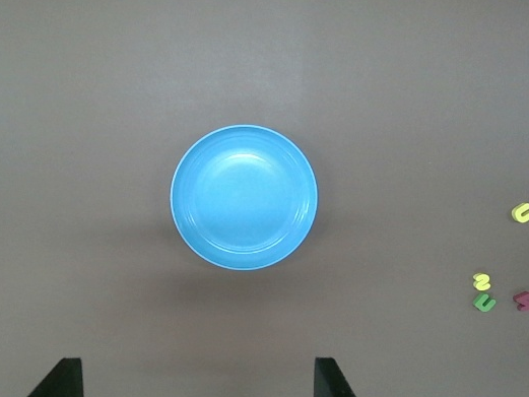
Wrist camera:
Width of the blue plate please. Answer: 19.6 cm
